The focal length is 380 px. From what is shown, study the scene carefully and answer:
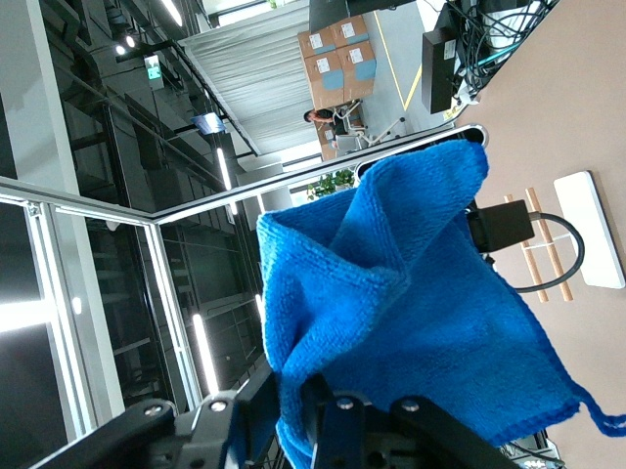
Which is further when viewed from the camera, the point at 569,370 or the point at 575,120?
the point at 569,370

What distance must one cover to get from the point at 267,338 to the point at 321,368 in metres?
0.02

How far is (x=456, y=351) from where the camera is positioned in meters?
0.15

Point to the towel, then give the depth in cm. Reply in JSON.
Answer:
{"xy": [421, 294], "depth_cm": 15.1}

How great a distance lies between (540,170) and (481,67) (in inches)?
12.90

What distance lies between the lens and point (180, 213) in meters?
1.41

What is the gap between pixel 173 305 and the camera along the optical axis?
1382 mm

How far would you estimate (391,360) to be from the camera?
0.14 m

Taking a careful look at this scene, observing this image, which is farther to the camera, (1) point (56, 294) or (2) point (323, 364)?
(1) point (56, 294)

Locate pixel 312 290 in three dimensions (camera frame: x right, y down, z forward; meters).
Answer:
(-0.001, 0.018, 0.124)

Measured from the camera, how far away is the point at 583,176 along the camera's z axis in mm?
778

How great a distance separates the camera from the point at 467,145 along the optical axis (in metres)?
0.13

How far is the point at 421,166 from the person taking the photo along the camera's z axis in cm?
13.2

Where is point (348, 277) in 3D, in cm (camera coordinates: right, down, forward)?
(1.0, 1.3, 11.6)

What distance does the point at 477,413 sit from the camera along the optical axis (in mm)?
141

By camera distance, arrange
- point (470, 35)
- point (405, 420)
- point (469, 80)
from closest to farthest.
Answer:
point (405, 420) < point (470, 35) < point (469, 80)

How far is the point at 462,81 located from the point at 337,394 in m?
1.24

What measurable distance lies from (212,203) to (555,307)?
1154mm
